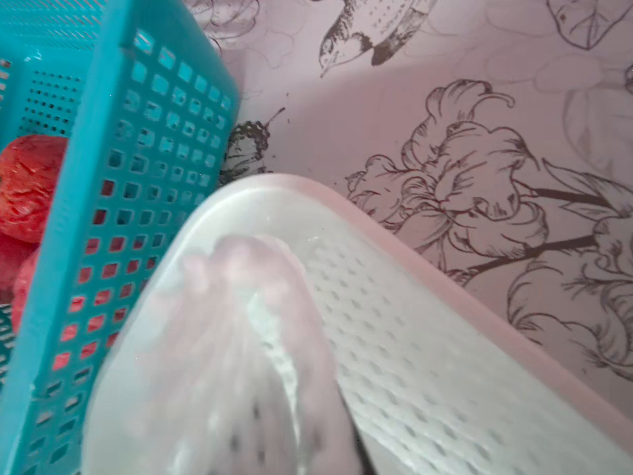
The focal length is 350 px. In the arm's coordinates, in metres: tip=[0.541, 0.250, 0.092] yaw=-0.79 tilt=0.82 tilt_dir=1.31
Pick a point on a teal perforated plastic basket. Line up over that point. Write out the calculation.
Teal perforated plastic basket: pixel (29, 27)
Spot straight below the gripper: (368, 347)
Gap right in the picture ≈ -0.257 m
Gap up in the picture ≈ 0.214 m
Picture right, in the arm's axes = (cos(yaw), sin(yaw)) = (cos(-0.79), sin(-0.79)) = (0.704, -0.710)
Picture up, in the arm's axes = (-sin(yaw), cos(yaw)) = (0.710, 0.704)
Move = gap right * picture right + gap up * picture up = -0.257 * (0.704, -0.710) + 0.214 * (0.710, 0.704) = (-0.029, 0.333) m
New position = tip + move = (0.541, 0.250) + (-0.029, 0.333) = (0.512, 0.583) m
Length of the move = sqrt((-0.029)^2 + 0.333^2) = 0.334 m
Lined up before the move (within 0.02 m)? 0.334 >= 0.02, so no
